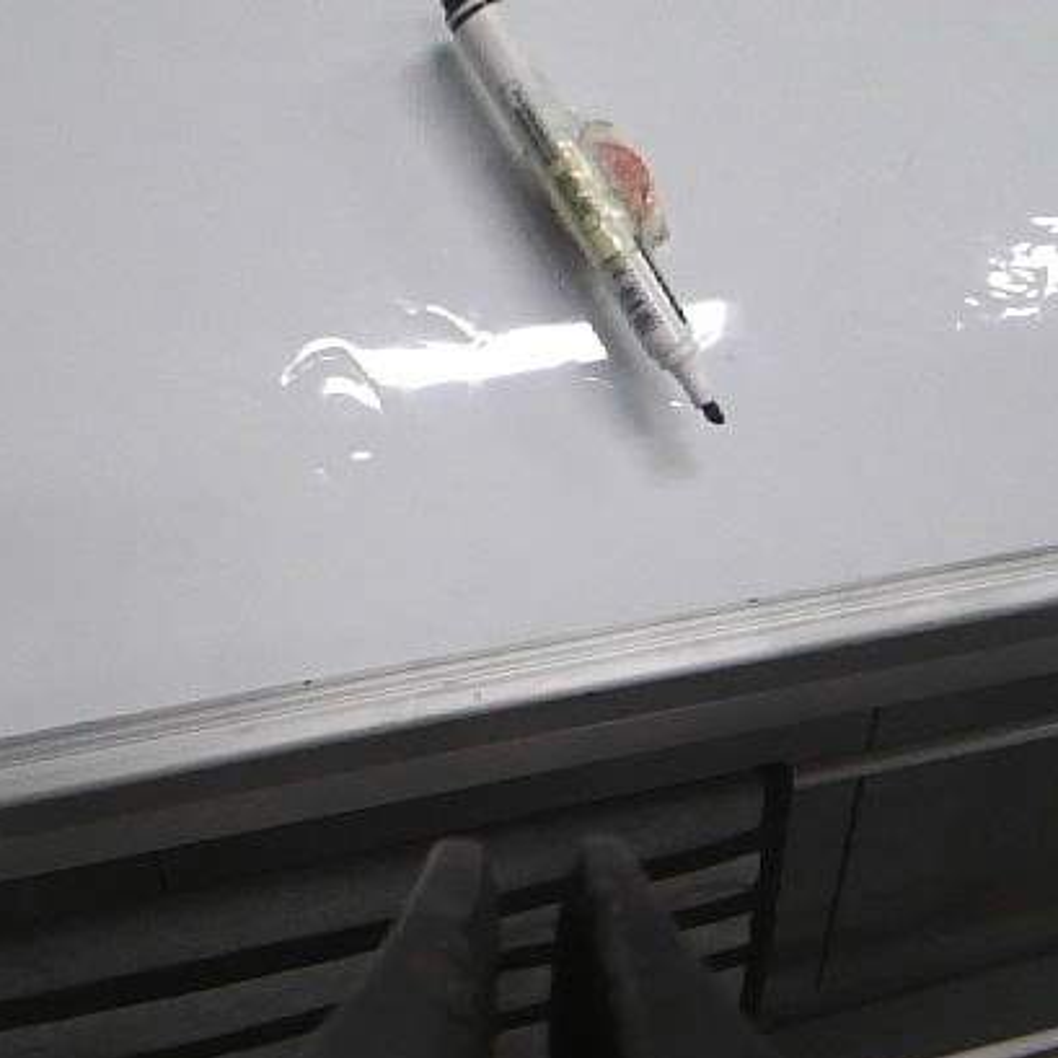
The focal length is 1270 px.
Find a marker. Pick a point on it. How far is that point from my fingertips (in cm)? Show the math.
Where the fingertips would meet: pixel (527, 931), depth ~ 11.6 cm
Marker: pixel (585, 192), depth ~ 34.5 cm
Ahead = object depth - fingertip depth = 34.5 - 11.6 = 22.9 cm
Right of the fingertips ~ 1.5 cm
Down from the fingertips ~ -13.5 cm
Total distance = sqrt(ahead**2 + right**2 + down**2) = sqrt(22.9**2 + 1.5**2 + (-13.5)**2) = 26.6 cm
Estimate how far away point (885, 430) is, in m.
0.394
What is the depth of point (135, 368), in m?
0.347
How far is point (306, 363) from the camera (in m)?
0.356
